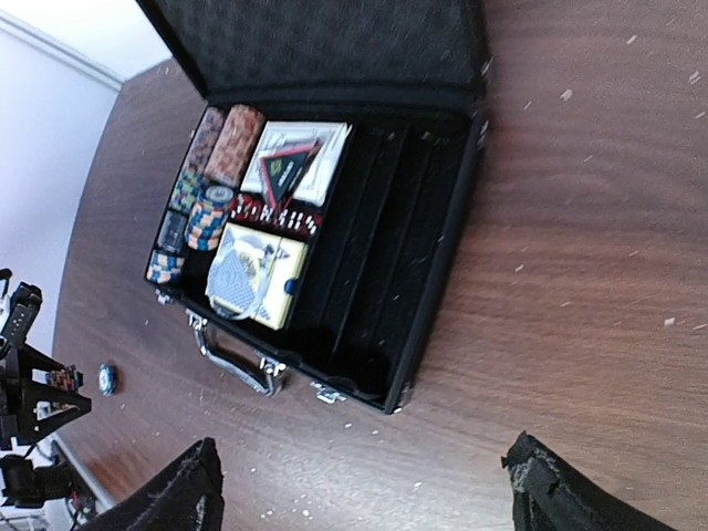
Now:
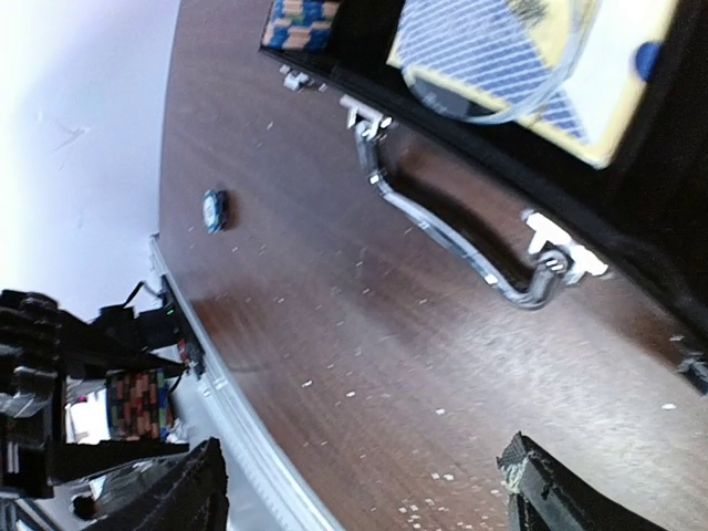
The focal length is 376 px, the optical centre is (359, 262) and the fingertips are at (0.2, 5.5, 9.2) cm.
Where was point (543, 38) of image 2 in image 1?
[254, 283]
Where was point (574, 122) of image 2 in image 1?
[267, 313]
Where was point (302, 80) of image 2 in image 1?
[167, 299]
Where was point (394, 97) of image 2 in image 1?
[206, 310]
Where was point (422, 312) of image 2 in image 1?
[233, 415]
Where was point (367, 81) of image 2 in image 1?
[195, 303]
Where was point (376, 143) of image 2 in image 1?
[202, 331]
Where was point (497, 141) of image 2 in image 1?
[242, 326]
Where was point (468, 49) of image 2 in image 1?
[230, 289]
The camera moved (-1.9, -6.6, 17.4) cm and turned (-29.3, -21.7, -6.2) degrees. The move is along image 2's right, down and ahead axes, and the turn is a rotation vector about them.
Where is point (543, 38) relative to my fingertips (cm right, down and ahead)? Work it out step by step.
Same point in image 1: (254, 283)
Lens distortion: too large to triangulate
Estimated depth ≈ 8.3 cm
Right of the camera ≈ 5.2 cm
Down from the camera ≈ -6.3 cm
Offset = (right, down, depth) - fingertips = (5.2, -6.3, 8.3) - (0.2, 5.5, 9.2) = (5.0, -11.8, -0.9) cm
If I closed now, would that point be between the fingertips? no
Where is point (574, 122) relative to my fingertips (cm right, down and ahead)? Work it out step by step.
Same point in image 1: (267, 313)
Lens distortion: too large to triangulate
Estimated depth ≈ 8.6 cm
Right of the camera ≈ 5.8 cm
Down from the camera ≈ -3.8 cm
Offset = (right, down, depth) - fingertips = (5.8, -3.8, 8.6) - (0.2, 5.5, 9.2) = (5.6, -9.3, -0.6) cm
If I closed now, would that point be between the fingertips? no
